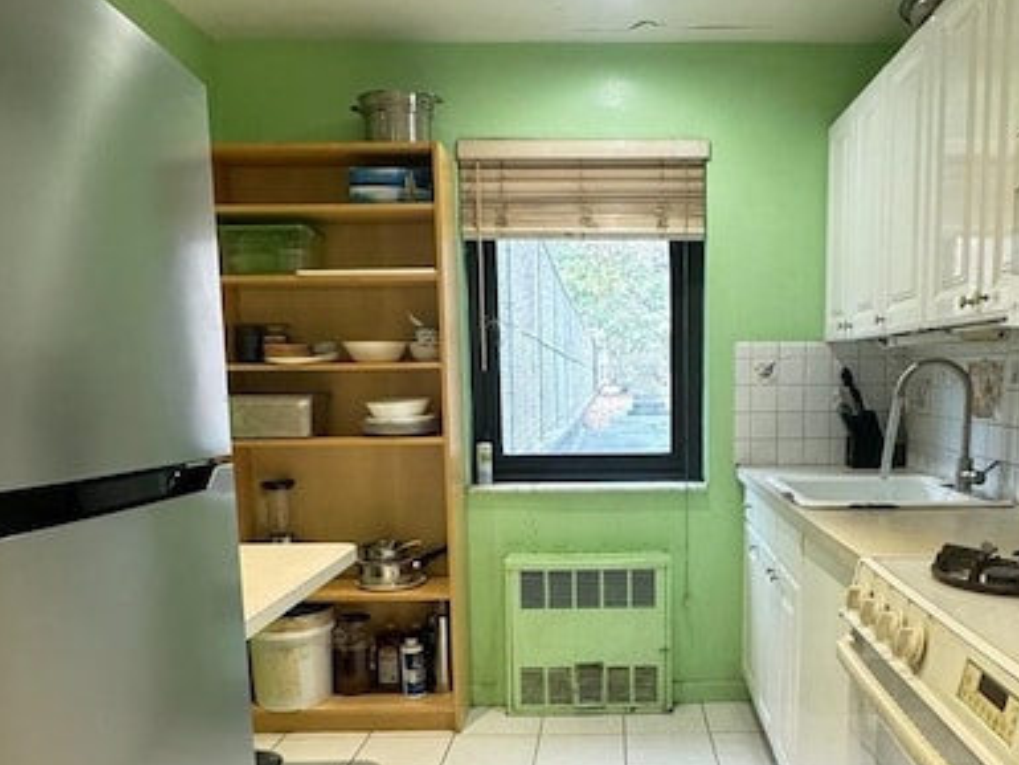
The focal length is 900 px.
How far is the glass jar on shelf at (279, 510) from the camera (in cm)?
333.0
